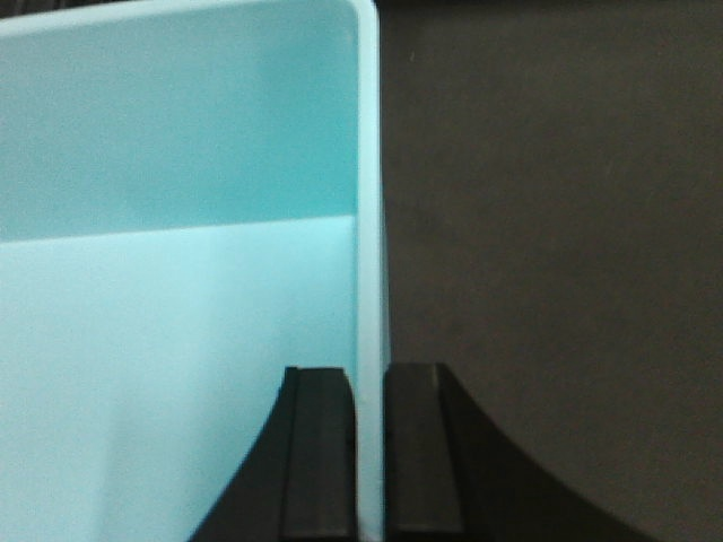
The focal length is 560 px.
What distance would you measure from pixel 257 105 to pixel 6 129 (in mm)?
101

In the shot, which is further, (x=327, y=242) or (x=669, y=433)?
(x=669, y=433)

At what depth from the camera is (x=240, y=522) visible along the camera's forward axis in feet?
0.24

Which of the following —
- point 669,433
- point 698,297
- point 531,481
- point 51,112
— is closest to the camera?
point 531,481

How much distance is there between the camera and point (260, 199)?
10.35 inches

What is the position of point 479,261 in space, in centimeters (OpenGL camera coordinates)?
(11.3, -0.7, -53.0)

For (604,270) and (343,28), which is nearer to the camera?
(343,28)

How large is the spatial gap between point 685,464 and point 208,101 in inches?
16.16

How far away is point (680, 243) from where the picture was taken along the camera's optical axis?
1.699 feet

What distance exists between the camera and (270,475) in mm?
82

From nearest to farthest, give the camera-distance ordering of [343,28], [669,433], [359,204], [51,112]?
[359,204] < [343,28] < [51,112] < [669,433]

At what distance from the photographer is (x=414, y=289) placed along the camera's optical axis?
518 millimetres

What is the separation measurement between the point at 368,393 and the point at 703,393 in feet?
1.39

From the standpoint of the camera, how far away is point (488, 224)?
55.5 cm

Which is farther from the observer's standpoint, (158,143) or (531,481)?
(158,143)

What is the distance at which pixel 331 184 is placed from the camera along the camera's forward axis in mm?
261

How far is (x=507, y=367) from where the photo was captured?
0.47 m

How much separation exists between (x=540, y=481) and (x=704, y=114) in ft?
2.17

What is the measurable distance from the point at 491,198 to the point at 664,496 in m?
0.30

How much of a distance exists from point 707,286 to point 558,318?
0.438 feet

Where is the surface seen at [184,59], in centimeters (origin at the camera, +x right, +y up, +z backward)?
(-6.2, 6.9, -19.7)

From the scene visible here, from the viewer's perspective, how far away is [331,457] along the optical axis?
0.09m

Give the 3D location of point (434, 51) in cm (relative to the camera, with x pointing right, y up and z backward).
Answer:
(9.5, 26.3, -72.2)
